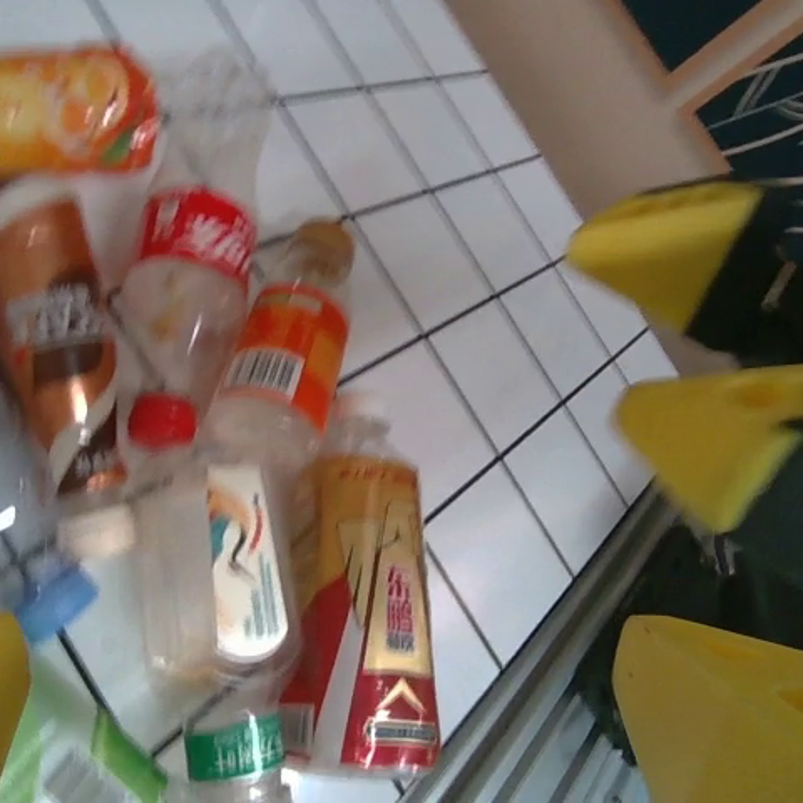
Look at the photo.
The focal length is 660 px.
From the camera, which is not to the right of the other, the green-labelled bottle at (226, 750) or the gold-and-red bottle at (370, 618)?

the green-labelled bottle

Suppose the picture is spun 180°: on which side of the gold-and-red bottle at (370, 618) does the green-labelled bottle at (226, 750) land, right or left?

right

